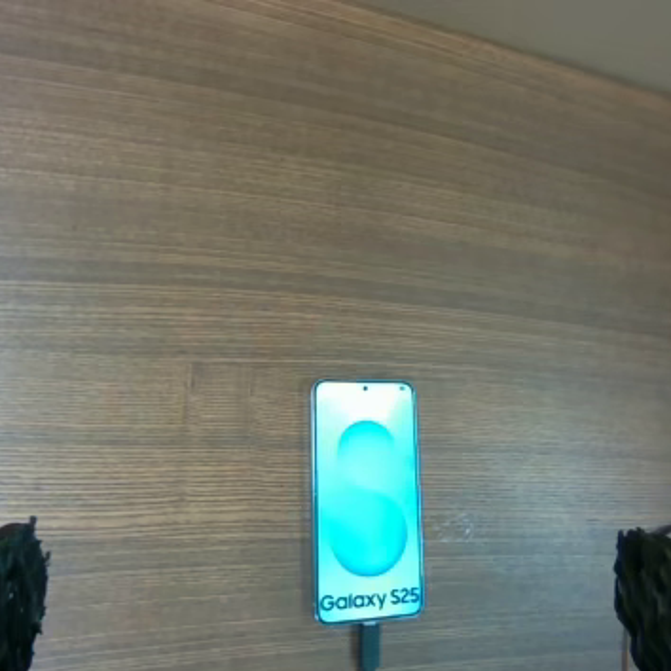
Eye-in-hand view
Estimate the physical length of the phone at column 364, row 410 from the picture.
14.5 cm
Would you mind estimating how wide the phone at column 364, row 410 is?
6.9 cm
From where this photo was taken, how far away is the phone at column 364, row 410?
39.4 cm
